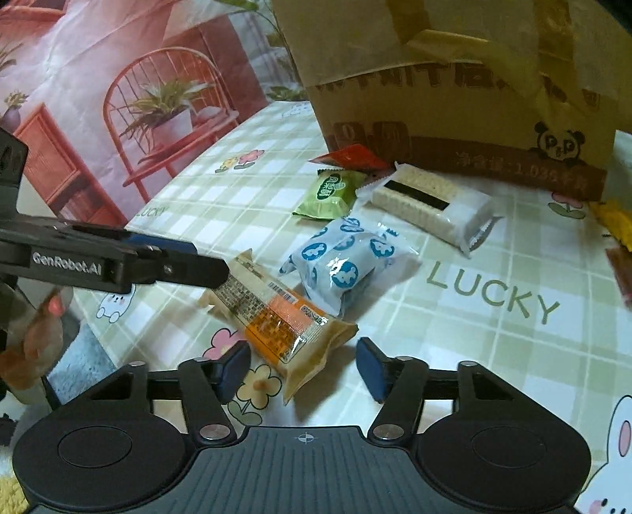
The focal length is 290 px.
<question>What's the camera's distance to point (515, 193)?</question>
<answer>8.5in.</answer>
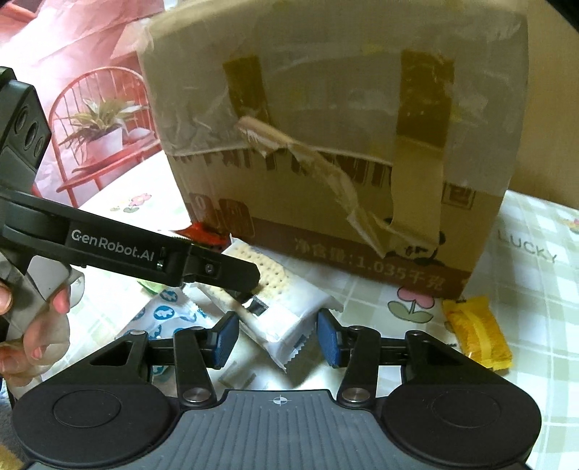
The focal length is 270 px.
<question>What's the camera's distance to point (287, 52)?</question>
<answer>4.9in.</answer>
